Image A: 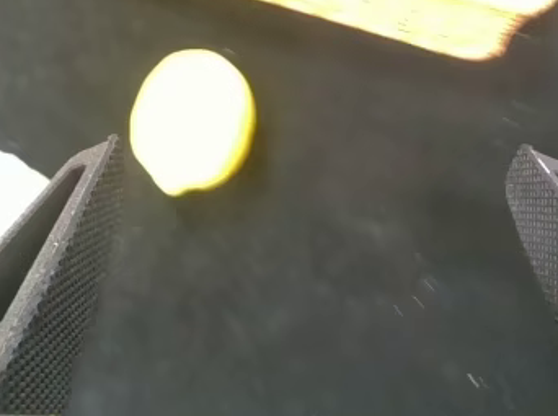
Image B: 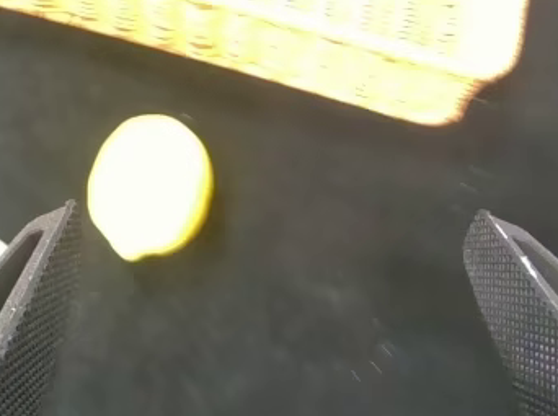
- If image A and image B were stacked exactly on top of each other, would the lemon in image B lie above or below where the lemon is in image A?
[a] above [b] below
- [b] below
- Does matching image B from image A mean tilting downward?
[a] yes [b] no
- [b] no
